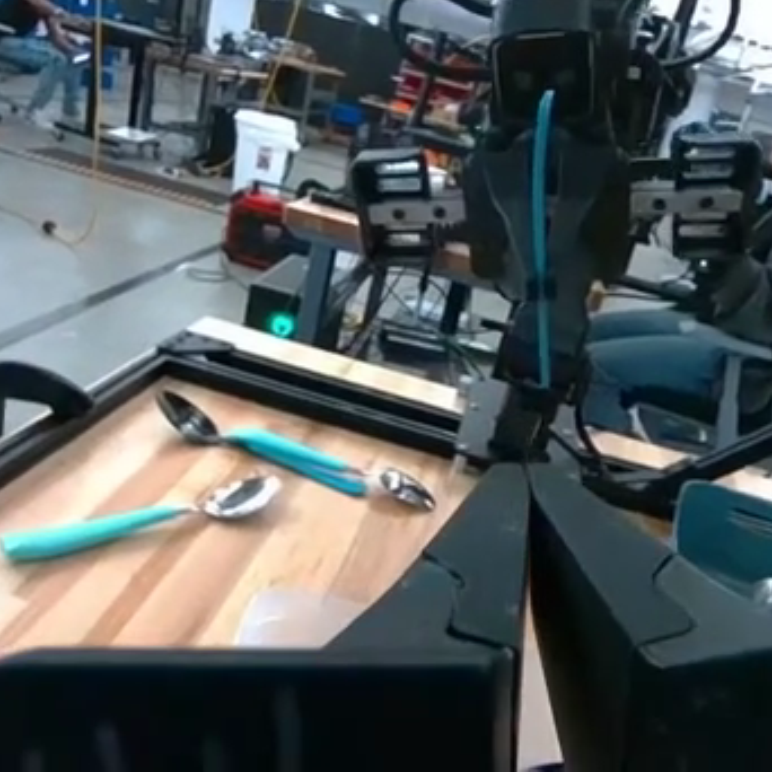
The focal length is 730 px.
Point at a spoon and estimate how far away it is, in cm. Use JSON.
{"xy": [238, 499], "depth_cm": 56.4}
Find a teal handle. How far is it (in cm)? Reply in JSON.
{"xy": [37, 545], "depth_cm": 45.8}
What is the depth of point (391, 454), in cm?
70.7
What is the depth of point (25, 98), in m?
5.102
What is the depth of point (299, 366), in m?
0.802
